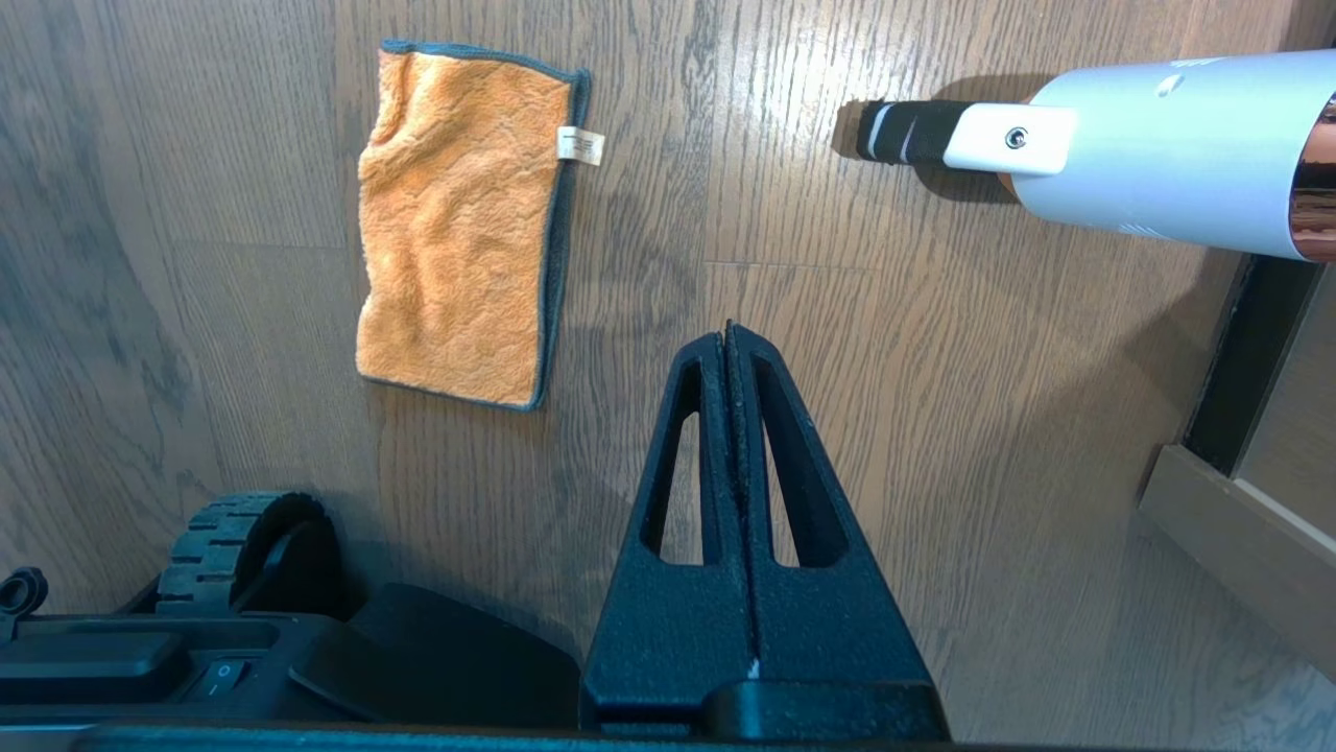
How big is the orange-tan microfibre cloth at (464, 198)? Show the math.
Physical span ≈ 23.6 cm
Edge pixels: (438, 392), (485, 49)
Span in the image = √((485 - 438)² + (392 - 49)²) = 346 px
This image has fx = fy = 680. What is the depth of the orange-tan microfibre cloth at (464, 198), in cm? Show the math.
Distance = focal length × physical span / span in the image = 680 × 23.6 / 346 = 46.4 cm
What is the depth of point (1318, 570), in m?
0.420
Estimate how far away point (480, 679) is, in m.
0.484
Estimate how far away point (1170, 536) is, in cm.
52.3
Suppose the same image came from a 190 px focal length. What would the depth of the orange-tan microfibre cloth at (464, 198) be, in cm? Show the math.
Distance = focal length × physical span / span in the image = 190 × 23.6 / 346 = 13.0 cm
